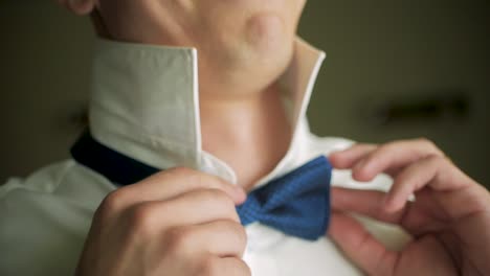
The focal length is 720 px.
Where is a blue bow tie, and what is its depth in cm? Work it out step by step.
Pixel: (262, 203)
Edge pixels: (71, 153), (329, 209)
Apparent span = sqrt((329 - 71)^2 + (209 - 153)^2) = 264 px
Real span: about 17.6 cm
Distance = focal length * real span / apparent span = 720 * 17.6 / 264 = 48.0 cm
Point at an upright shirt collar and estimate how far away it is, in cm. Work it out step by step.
Pixel: (171, 106)
Edge pixels: (91, 99), (305, 112)
Apparent span = sqrt((305 - 91)^2 + (112 - 99)^2) = 214 px
Real span: about 14.0 cm
Distance = focal length * real span / apparent span = 720 * 14.0 / 214 = 47.1 cm
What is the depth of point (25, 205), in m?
0.47
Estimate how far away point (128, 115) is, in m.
0.47
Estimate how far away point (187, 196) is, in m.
0.39
